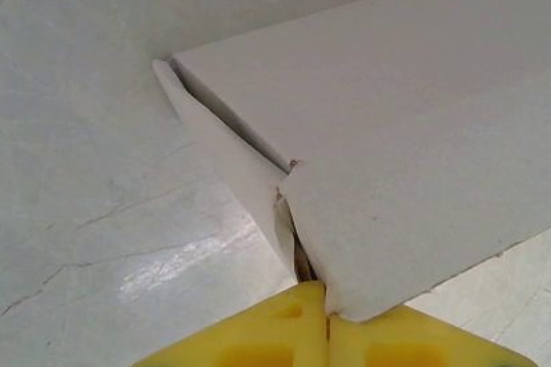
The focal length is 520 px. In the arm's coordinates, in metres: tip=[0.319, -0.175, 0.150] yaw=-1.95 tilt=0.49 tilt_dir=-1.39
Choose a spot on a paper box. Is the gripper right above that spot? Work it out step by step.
Paper box: pixel (415, 128)
Going straight down, the gripper lands at: (189, 145)
Offset right in the image ≈ 0.028 m
Offset up in the image ≈ 0.028 m
Image right, in the arm's axes = (cos(yaw), sin(yaw)) = (cos(-1.95), sin(-1.95)) = (-0.370, -0.929)
Image up, in the arm's axes = (-sin(yaw), cos(yaw)) = (0.929, -0.370)
Move = offset right × image right + offset up × image up = 0.028 × (-0.370, -0.929) + 0.028 × (0.929, -0.370) = (0.016, -0.036) m
Target = tip + move = (0.319, -0.175) + (0.016, -0.036) = (0.335, -0.211) m
Length of the move = √(0.016² + (-0.036)²) = 0.039 m
Lined up (within 0.02 m)? 0.039 ≥ 0.02, so no
